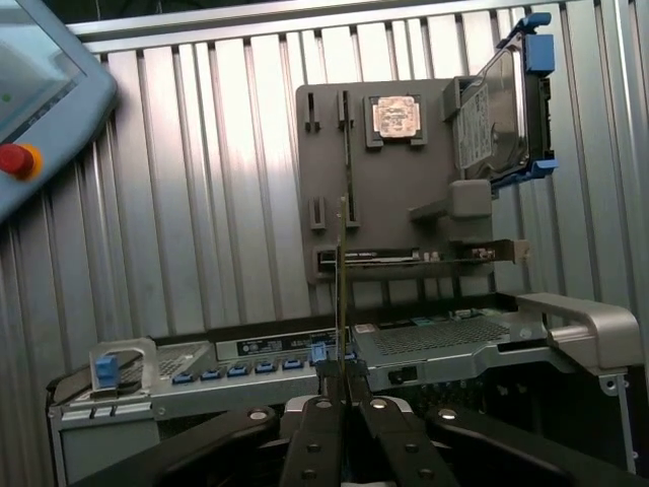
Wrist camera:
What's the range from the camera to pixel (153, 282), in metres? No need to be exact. 0.44
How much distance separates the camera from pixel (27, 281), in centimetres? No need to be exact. 44
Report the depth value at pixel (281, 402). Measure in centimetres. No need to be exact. 27
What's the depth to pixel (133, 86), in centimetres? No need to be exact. 44
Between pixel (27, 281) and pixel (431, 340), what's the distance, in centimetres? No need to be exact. 43
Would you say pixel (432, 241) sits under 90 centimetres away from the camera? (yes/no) Yes.
